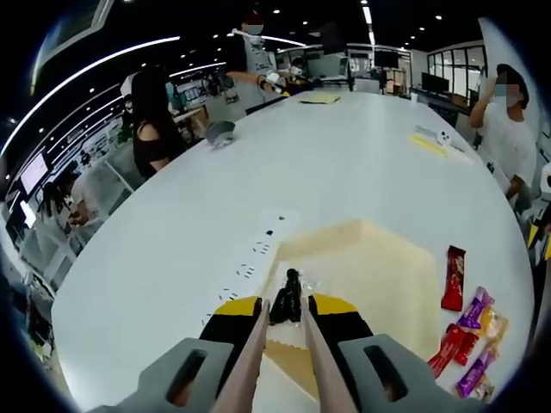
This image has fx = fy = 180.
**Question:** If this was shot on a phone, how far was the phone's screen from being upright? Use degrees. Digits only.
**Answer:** 40

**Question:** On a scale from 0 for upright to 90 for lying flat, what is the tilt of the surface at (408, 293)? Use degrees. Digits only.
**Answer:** 86

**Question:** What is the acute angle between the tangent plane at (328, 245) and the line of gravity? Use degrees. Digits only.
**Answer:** 50

